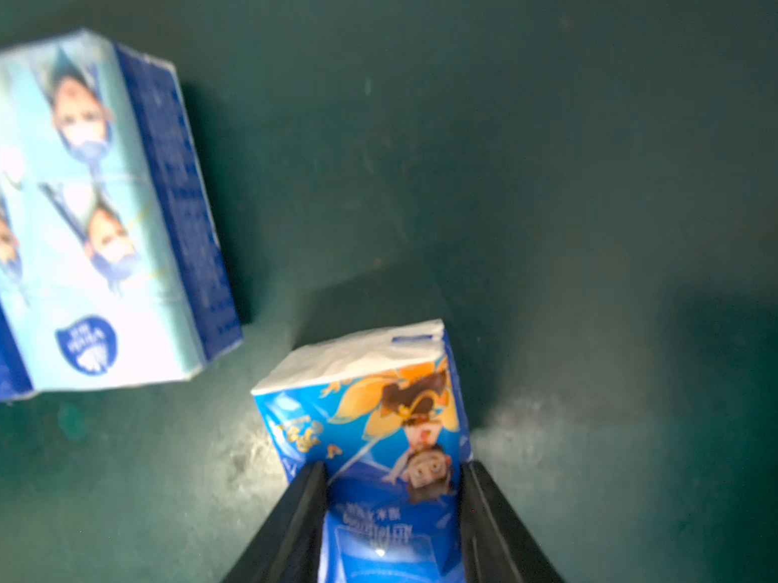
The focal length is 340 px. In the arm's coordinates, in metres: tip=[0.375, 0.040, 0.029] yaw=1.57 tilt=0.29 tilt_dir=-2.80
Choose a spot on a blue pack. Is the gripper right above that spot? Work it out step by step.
Blue pack: at (361, 411)
Spot straight below the gripper: (377, 489)
Gap right in the picture ≈ -0.003 m
Gap up in the picture ≈ 0.028 m
Picture right, in the arm's axes = (cos(yaw), sin(yaw)) = (cos(1.57), sin(1.57)) = (0.001, 1.000)
Picture up, in the arm's axes = (-sin(yaw), cos(yaw)) = (-1.000, 0.001)
Move = gap right * picture right + gap up * picture up = -0.003 * (0.001, 1.000) + 0.028 * (-1.000, 0.001) = (-0.028, -0.003) m
Goal = tip + move = (0.375, 0.040) + (-0.028, -0.003) = (0.347, 0.037) m
Distance to move = sqrt((-0.028)^2 + (-0.003)^2) = 0.028 m
Lined up (within 0.02 m)? 0.028 >= 0.02, so no
